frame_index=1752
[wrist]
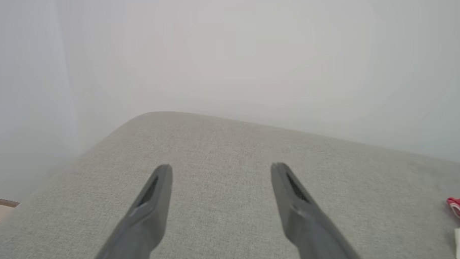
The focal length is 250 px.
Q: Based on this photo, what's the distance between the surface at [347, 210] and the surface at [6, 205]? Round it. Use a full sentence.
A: distance from the surface at [347, 210] to the surface at [6, 205] is roughly 0.63 meters
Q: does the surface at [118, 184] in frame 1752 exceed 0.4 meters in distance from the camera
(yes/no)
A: no
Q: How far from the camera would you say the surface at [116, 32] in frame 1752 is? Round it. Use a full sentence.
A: Along the camera's viewing axis, the surface at [116, 32] in frame 1752 is 0.65 meters out.
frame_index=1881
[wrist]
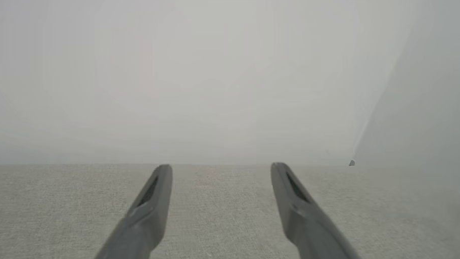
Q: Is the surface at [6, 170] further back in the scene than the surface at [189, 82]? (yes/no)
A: no
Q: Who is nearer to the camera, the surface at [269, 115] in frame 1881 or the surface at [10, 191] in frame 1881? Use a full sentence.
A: Of the two, the surface at [269, 115] in frame 1881 and the surface at [10, 191] in frame 1881, the one nearest the camera is the surface at [10, 191] in frame 1881.
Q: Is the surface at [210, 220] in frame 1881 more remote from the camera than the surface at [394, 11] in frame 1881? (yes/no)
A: no
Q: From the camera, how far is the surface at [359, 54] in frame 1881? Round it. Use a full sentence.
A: Seen from the camera, the surface at [359, 54] in frame 1881 lies at a depth of 0.61 meters.
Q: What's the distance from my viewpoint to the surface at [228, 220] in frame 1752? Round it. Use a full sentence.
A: Relative to the camera, the surface at [228, 220] in frame 1752 sits at a depth of 0.28 meters.
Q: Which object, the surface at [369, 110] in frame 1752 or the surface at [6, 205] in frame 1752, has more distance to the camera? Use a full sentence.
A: Ranking the surface at [369, 110] in frame 1752 and the surface at [6, 205] in frame 1752 by depth, the farther comes out as the surface at [369, 110] in frame 1752.
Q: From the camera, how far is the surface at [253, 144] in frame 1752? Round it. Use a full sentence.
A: Judging by eye, the surface at [253, 144] in frame 1752 is 0.43 meters from the camera.
